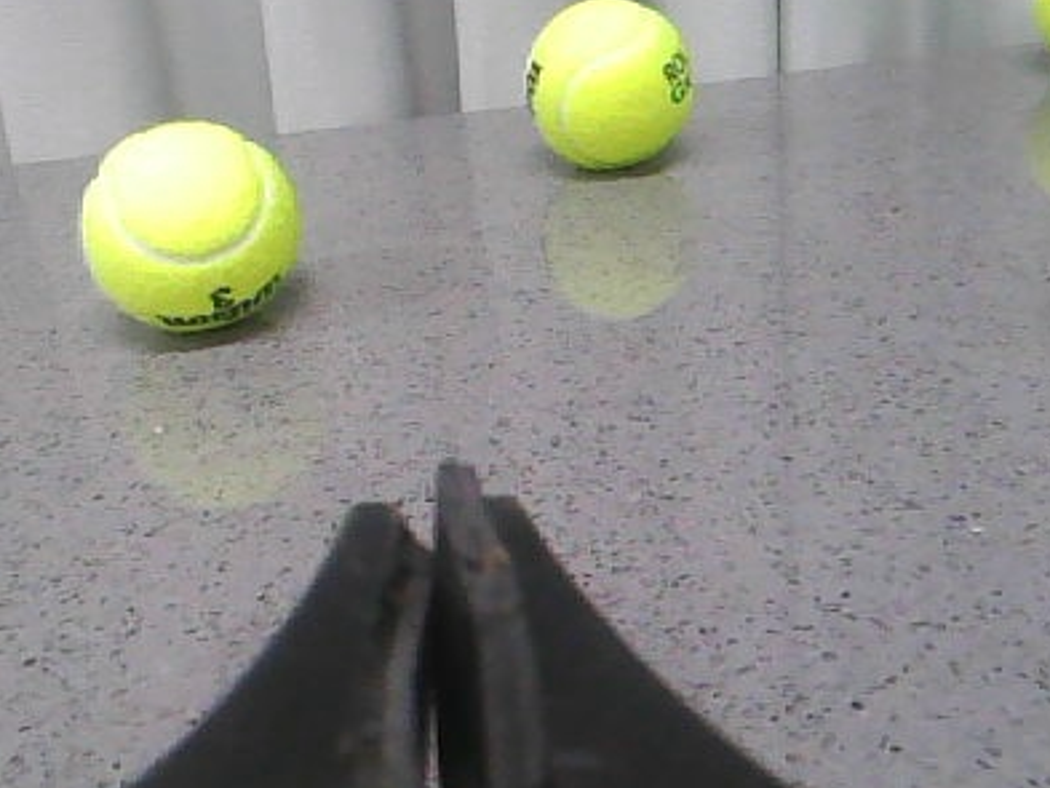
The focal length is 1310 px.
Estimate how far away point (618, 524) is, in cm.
29.9
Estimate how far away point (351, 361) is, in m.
0.41
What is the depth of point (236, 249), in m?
0.42
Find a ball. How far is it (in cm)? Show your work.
Location: (605, 68)
Edge pixels: (528, 93), (690, 70)
Apparent span = sqrt((690 - 528)^2 + (93 - 70)^2) = 164 px
Actual span ≈ 6.5 cm
Depth = focal length * actual span / apparent span = 1310 * 6.5 / 164 = 51.9 cm
